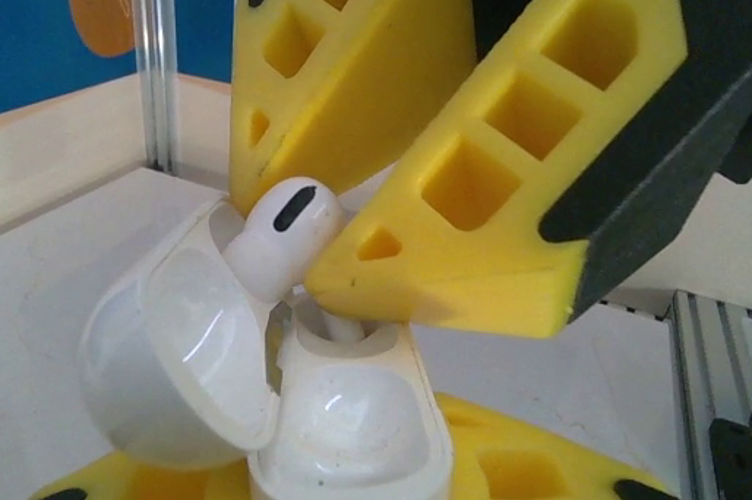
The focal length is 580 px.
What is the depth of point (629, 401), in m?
0.496
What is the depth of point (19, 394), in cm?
45.1
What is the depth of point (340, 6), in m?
0.093
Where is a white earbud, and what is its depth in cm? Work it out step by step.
Position in the image: (299, 217)
Opposite edges: (250, 212), (313, 259)
Size in the image = √((313 - 250)² + (259 - 212)²) = 79 px
True size ≈ 1.1 cm
Depth = focal length × true size / size in the image = 580 × 1.1 / 79 = 8.1 cm
